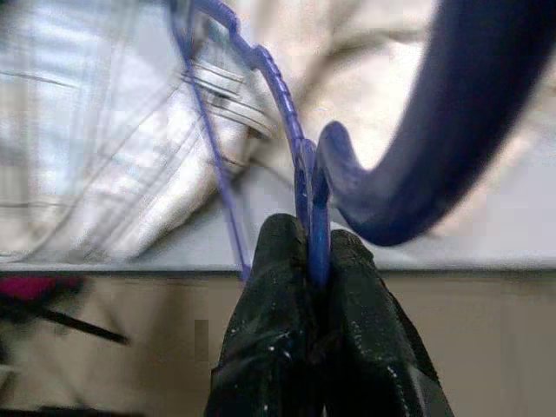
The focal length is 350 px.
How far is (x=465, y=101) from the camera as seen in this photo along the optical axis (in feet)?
0.171

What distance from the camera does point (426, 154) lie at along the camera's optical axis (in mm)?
60

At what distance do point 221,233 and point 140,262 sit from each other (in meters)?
0.051

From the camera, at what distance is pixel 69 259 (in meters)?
0.214

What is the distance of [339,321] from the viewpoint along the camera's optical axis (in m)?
0.062

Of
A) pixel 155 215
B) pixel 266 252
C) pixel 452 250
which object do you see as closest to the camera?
pixel 266 252

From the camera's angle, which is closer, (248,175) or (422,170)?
(422,170)

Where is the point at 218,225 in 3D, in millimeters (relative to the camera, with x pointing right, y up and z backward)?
(-34, -10, -196)

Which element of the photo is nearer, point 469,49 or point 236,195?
point 469,49

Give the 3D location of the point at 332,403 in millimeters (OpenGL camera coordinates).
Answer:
(9, -34, -61)

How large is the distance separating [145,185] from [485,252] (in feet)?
0.557

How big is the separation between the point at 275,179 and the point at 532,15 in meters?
0.152

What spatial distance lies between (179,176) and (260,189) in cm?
4.5

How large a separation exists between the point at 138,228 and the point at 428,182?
176 millimetres

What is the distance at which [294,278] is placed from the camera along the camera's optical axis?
66 mm

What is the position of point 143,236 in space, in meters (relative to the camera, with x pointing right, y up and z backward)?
(-0.078, -0.017, -0.200)

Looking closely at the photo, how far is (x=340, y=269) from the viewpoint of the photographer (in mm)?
72

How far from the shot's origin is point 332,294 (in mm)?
68

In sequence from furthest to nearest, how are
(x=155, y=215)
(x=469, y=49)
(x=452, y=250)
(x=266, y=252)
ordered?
(x=155, y=215), (x=452, y=250), (x=266, y=252), (x=469, y=49)

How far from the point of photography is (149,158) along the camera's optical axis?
0.622ft

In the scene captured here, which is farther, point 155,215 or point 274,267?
point 155,215

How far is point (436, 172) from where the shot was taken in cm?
6.1

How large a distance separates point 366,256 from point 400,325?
0.019m
